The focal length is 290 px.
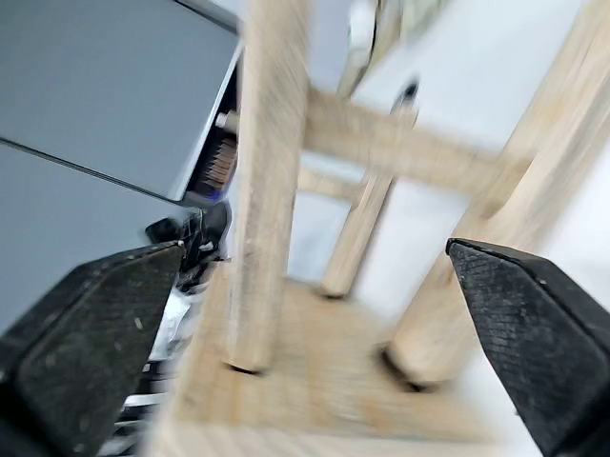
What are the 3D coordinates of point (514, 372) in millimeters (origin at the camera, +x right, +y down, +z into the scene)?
(49, 32, 70)

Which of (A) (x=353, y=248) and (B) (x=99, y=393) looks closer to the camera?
(B) (x=99, y=393)

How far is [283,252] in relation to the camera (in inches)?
4.45

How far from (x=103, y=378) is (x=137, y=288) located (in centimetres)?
2.1

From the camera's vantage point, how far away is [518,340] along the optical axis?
6.8cm

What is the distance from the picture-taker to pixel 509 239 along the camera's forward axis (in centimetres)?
14.0

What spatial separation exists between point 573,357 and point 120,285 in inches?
3.80

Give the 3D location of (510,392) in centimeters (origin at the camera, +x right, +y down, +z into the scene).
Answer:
(4.9, 3.7, 7.1)

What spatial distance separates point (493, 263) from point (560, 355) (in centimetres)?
2.6

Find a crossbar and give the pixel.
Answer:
[400,151]

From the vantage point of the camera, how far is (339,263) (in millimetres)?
302

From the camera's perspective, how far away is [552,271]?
2.59 inches

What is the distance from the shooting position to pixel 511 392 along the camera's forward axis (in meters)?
0.07

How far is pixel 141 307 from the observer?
7.5 cm

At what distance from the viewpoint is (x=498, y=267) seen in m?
0.07

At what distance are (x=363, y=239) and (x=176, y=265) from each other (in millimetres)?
228

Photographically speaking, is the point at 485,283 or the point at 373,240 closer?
the point at 485,283

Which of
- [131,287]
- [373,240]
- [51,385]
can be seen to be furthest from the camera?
[373,240]
